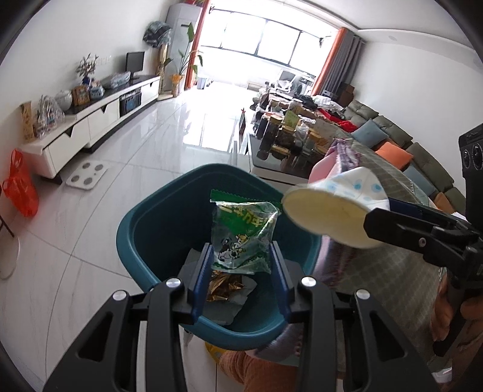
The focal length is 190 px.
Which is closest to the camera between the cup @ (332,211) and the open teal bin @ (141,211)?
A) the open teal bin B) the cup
B) the cup

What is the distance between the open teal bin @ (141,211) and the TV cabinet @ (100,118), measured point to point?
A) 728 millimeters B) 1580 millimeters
B) 1580 millimeters

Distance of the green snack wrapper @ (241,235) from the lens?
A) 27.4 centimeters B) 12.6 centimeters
B) 12.6 centimeters

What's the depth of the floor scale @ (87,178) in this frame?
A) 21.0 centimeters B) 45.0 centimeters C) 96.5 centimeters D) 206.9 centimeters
C) 96.5 centimeters

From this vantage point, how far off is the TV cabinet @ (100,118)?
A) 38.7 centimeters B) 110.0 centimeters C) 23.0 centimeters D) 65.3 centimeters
B) 110.0 centimeters

